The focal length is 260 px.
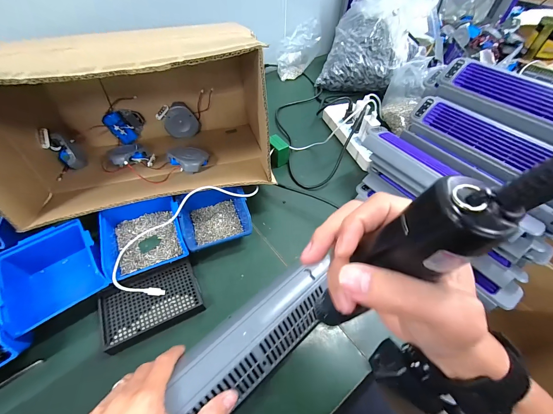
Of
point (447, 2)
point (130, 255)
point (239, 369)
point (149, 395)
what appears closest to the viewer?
point (149, 395)

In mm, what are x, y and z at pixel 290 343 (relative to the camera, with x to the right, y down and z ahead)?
(18, 174, 323)

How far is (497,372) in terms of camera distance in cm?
17.1

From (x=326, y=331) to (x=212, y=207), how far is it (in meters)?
0.302

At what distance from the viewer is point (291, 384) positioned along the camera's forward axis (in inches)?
13.36

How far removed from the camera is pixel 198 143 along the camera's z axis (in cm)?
62.4

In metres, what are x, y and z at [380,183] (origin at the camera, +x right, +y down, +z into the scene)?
(0.200, -0.046, 0.490)

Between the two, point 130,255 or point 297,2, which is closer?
point 130,255

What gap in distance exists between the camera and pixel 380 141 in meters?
0.473

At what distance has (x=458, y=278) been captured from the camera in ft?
0.482

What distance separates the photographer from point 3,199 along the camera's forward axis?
0.380m

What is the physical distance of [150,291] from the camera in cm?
38.9

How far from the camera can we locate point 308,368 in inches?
13.81

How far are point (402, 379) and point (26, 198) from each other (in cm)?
58.7

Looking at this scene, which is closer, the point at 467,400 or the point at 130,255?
the point at 467,400

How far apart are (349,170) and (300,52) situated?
1.784ft

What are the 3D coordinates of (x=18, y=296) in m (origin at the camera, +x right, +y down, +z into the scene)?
(-0.390, 0.135, 0.386)

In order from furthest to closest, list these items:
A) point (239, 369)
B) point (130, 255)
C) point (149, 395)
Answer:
point (130, 255), point (239, 369), point (149, 395)

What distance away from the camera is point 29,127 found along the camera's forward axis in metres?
0.464

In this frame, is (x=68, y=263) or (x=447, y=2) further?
(x=447, y=2)

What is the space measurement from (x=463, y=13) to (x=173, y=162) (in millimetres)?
1524

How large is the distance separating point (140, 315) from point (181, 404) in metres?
0.164

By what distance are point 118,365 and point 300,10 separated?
1.008 meters
